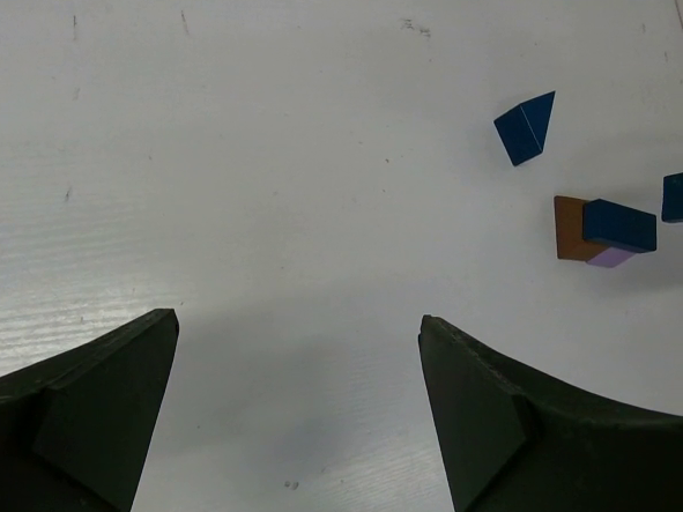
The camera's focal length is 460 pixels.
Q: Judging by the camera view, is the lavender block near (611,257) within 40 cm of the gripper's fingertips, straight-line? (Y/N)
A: Y.
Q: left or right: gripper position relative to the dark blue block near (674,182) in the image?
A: Left.
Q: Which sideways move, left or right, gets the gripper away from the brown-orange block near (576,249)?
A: Left.
